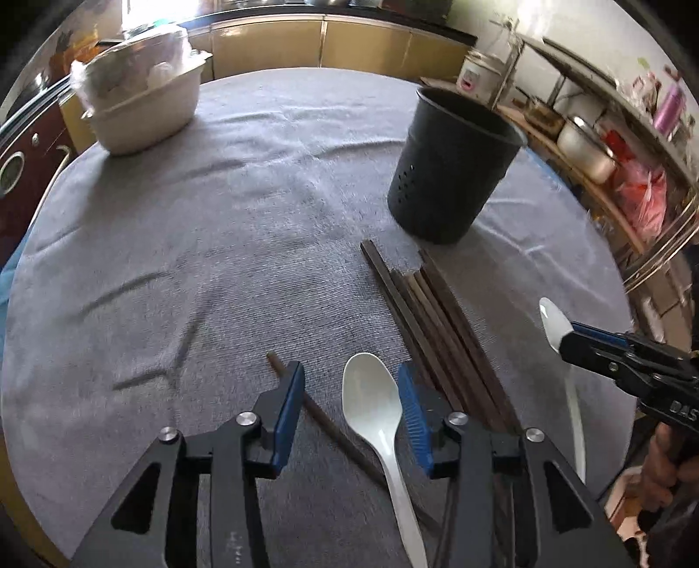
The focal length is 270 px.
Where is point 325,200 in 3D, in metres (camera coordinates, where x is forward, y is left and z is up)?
(0.206, 0.019, 0.080)

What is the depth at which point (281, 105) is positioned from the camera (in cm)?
29.2

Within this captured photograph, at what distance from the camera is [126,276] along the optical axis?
0.149 m

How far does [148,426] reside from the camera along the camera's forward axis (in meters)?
0.110

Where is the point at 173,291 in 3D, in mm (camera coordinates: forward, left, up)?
(152, 117, 6)

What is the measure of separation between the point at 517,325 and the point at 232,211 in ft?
0.788

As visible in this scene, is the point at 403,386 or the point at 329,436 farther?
the point at 329,436

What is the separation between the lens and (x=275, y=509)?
4.12 inches

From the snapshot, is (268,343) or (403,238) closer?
(268,343)

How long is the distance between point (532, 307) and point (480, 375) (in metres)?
0.088

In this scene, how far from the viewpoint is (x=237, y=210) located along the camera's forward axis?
190mm

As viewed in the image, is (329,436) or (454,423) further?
(329,436)

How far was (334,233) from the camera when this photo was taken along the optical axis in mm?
191

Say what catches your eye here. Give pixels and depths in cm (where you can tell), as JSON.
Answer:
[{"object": "white tub", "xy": [144, 109]}, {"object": "black utensil holder", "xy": [452, 168], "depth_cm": 14.2}, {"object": "white spoon", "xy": [376, 406], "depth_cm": 13.3}]

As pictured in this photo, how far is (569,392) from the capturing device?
0.517 ft

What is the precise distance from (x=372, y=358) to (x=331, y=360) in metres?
0.023

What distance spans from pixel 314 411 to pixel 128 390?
0.389ft

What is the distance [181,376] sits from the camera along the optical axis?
0.422 ft
